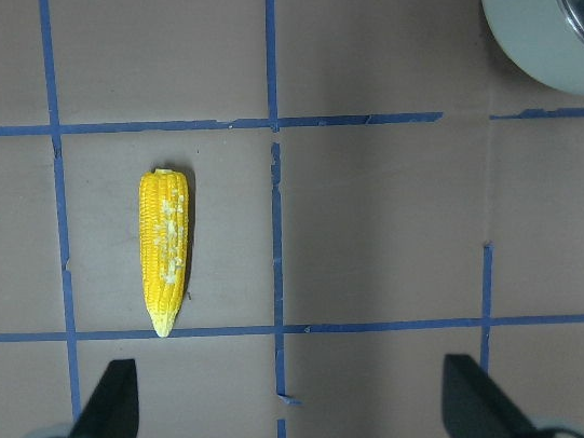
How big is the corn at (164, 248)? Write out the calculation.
True size ~ 18.0 cm
Edges: (164, 169), (164, 336)
Size in the image = 336 - 169 = 167 px
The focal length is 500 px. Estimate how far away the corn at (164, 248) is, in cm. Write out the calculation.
Depth = focal length * true size / size in the image = 500 * 18.0 / 167 = 53.9 cm
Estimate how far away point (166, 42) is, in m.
0.528
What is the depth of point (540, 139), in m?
0.545
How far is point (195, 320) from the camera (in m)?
0.572
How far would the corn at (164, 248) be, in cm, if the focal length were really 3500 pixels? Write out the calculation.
Depth = focal length * true size / size in the image = 3500 * 18.0 / 167 = 377.2 cm
